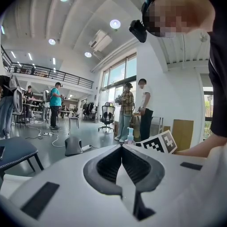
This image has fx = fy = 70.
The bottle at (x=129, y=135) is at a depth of twenty-eight centimetres.
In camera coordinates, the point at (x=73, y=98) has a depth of six hundred four centimetres.
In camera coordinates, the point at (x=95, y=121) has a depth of four hundred forty-five centimetres.
